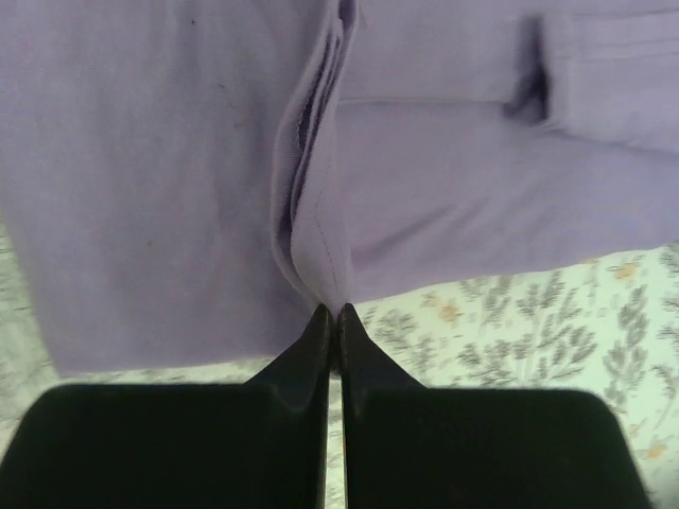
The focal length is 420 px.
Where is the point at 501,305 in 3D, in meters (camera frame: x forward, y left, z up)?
(0.254, -0.099, -0.029)

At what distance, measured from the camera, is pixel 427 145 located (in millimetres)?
207

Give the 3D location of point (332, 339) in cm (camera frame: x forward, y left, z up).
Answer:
(10.8, 0.2, -2.1)

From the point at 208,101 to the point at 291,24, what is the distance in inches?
1.85

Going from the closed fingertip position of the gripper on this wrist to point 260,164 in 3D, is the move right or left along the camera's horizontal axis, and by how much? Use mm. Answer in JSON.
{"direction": "left", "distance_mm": 34}

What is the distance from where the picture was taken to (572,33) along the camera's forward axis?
0.626ft

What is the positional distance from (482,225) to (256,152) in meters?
0.124

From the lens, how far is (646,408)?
1.042 feet

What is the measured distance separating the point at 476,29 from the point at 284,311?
0.161 meters

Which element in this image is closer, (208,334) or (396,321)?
(208,334)

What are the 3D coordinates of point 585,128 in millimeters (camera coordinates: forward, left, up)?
(204, -121, 64)

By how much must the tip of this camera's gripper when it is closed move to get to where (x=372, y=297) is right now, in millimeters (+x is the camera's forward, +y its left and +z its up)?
(77, -19, -2)

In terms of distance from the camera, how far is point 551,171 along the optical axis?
8.90 inches

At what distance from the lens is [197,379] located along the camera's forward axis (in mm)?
221

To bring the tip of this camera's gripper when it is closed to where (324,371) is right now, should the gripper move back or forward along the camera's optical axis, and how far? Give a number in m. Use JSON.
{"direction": "back", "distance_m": 0.062}

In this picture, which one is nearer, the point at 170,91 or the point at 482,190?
the point at 170,91

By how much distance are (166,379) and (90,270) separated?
68mm

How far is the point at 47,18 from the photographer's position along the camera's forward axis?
0.159 m

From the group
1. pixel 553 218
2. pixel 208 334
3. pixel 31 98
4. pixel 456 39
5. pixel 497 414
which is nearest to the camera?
pixel 497 414

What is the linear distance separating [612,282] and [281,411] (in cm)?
29.5

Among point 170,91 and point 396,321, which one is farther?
point 396,321

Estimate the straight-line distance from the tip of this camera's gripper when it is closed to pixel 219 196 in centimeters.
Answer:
8.3

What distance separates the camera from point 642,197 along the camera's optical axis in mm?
246

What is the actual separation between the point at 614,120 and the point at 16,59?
0.269 metres

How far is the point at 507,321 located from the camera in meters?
0.259

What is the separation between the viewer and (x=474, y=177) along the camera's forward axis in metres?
0.216

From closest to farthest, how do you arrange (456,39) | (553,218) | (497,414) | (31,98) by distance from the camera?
1. (497,414)
2. (31,98)
3. (456,39)
4. (553,218)
